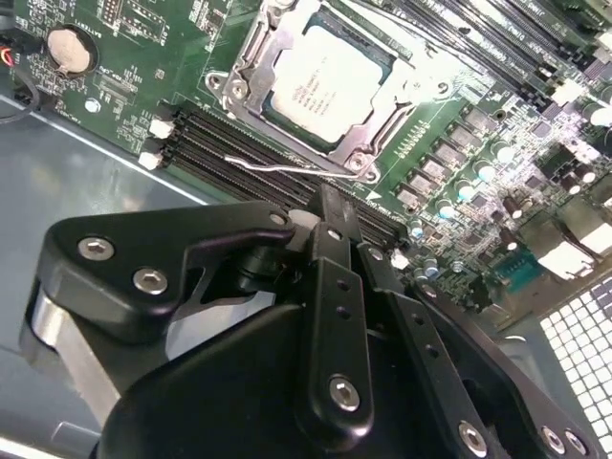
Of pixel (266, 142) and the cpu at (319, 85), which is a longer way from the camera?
Pixel (266, 142)
